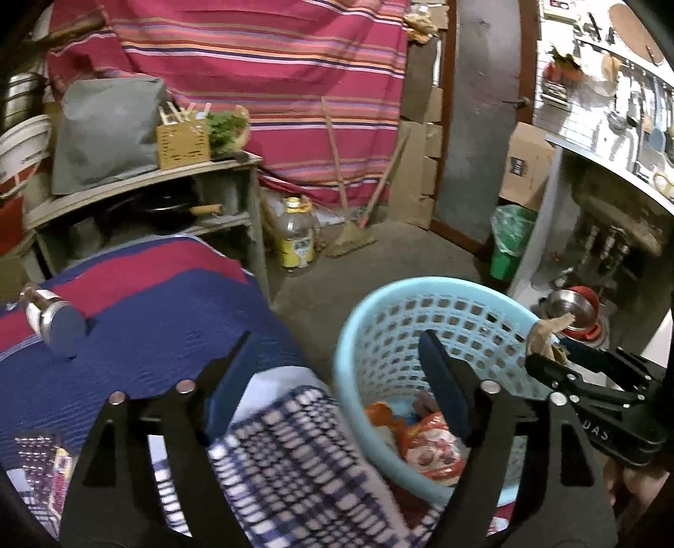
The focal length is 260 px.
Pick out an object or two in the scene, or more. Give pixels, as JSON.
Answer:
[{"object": "metal bottle", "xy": [55, 320]}]

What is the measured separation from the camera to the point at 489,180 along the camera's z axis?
1199mm

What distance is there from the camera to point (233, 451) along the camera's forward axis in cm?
12.5

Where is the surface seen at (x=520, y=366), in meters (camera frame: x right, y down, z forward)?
(0.223, 0.119, 0.243)

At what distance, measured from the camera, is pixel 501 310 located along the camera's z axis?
26.9 cm

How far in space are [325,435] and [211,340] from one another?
125 mm

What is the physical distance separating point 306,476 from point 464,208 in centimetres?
157.1

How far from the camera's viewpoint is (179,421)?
52 millimetres

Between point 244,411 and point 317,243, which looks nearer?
point 244,411

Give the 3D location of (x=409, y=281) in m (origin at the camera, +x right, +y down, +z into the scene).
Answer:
(0.078, 0.014, 0.273)

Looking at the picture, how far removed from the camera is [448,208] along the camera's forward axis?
1.479 m

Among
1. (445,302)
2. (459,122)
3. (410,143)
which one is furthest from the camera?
(410,143)

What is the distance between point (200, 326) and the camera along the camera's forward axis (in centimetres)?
21.2

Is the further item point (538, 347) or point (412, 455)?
point (412, 455)

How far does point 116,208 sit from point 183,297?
2.308 feet

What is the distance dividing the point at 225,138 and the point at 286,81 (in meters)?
0.467

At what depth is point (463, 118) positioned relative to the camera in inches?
46.37

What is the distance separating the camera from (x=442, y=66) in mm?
1114
